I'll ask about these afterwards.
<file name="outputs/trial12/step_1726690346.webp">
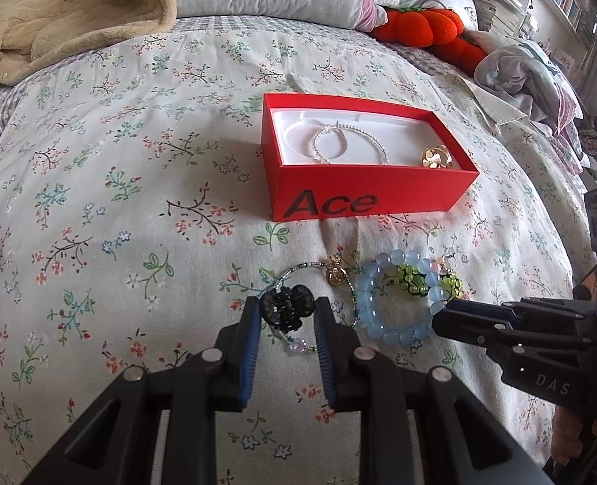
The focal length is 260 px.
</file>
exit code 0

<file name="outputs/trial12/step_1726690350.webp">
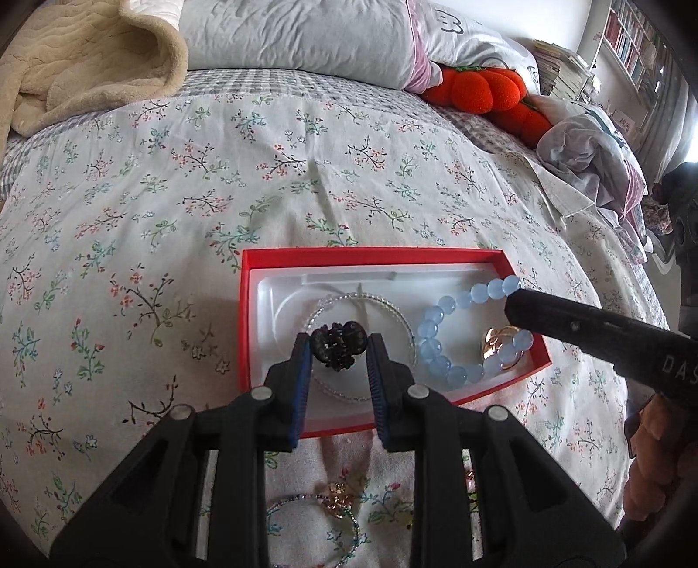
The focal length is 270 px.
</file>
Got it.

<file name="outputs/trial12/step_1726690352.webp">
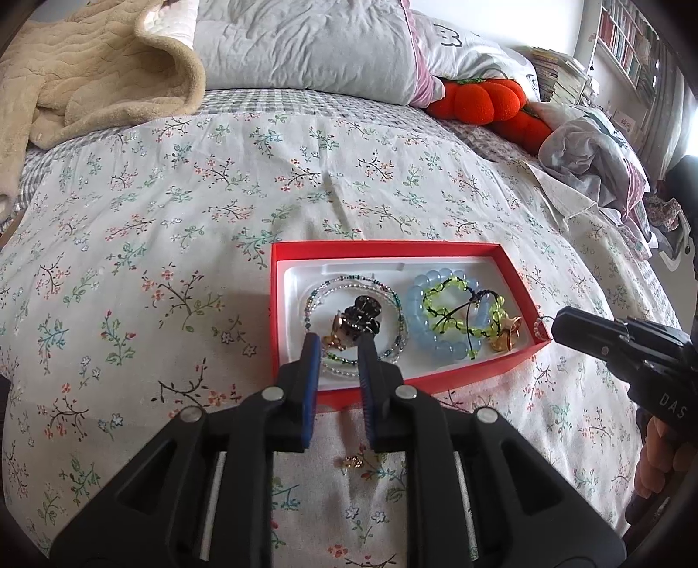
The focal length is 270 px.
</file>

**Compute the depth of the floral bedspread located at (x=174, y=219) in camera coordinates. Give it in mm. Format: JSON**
{"estimate_mm": 237}

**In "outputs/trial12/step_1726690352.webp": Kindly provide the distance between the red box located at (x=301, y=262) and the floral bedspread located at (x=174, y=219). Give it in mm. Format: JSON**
{"estimate_mm": 169}

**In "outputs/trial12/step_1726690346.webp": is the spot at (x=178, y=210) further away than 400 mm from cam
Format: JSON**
{"estimate": false}

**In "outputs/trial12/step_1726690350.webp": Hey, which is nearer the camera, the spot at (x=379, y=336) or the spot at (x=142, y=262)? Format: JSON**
{"estimate": "spot at (x=379, y=336)"}

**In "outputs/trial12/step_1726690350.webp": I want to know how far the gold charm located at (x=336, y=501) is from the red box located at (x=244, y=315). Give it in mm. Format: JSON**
{"estimate_mm": 118}

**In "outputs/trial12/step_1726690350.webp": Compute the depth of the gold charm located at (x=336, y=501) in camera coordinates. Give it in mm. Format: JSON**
{"estimate_mm": 112}

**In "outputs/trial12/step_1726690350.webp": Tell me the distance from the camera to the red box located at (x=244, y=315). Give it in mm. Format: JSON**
{"estimate_mm": 117}

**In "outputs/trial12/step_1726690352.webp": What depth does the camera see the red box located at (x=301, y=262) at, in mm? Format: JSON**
{"estimate_mm": 168}

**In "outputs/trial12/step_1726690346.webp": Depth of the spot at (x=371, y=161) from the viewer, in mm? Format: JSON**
{"estimate_mm": 195}

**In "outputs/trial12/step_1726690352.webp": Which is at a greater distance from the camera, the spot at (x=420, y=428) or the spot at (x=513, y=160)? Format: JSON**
{"estimate": "spot at (x=513, y=160)"}

